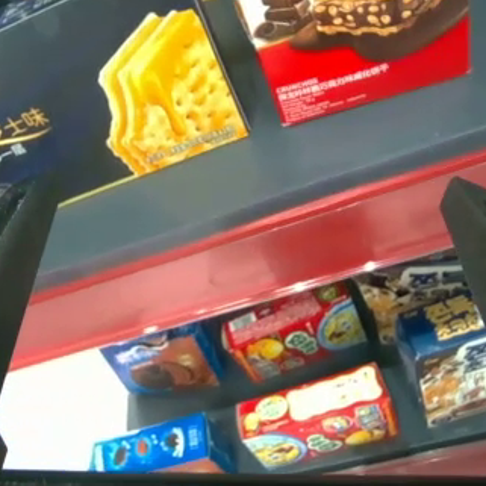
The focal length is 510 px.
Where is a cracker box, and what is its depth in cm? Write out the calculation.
Pixel: (329, 415)
Opposite edges: (242, 441), (390, 397)
Apparent size = sqrt((390 - 242)^2 + (441 - 397)^2) = 154 px
Actual size: about 15.0 cm
Distance from the camera = focal length * actual size / apparent size = 510 * 15.0 / 154 = 49.7 cm
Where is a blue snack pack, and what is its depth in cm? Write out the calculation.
Pixel: (168, 362)
Opposite edges: (119, 374), (217, 352)
Apparent size = sqrt((217 - 119)^2 + (374 - 352)^2) = 100 px
Actual size: about 12.6 cm
Distance from the camera = focal length * actual size / apparent size = 510 * 12.6 / 100 = 64.3 cm
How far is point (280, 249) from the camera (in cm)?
24.4
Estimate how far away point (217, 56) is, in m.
0.248
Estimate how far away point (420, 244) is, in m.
0.239
